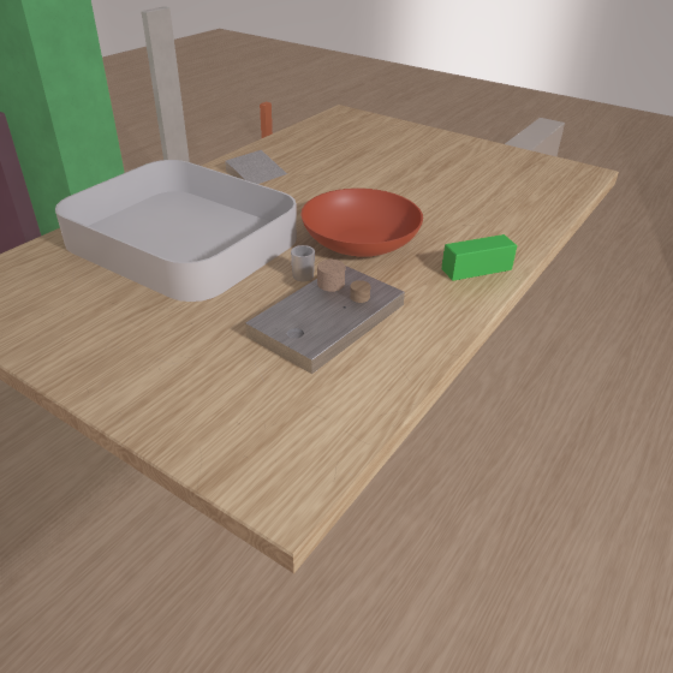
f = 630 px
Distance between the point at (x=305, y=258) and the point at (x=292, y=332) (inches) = 5.8
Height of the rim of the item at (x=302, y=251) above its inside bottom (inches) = 1.5
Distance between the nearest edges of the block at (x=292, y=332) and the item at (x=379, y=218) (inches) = 1.0
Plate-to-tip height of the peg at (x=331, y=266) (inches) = 1.1
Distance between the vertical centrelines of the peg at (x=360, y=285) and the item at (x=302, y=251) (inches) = 4.6
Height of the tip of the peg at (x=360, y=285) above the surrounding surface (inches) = 0.7
